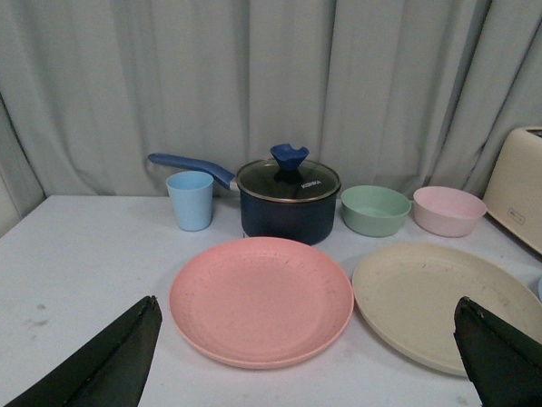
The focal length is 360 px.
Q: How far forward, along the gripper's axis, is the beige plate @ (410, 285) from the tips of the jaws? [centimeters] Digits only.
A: 30.8
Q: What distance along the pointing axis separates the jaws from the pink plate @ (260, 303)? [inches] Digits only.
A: 10.7
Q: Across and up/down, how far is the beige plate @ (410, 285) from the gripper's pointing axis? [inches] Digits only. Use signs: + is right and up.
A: [+7.5, -9.9]
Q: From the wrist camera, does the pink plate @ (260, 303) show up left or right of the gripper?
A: left
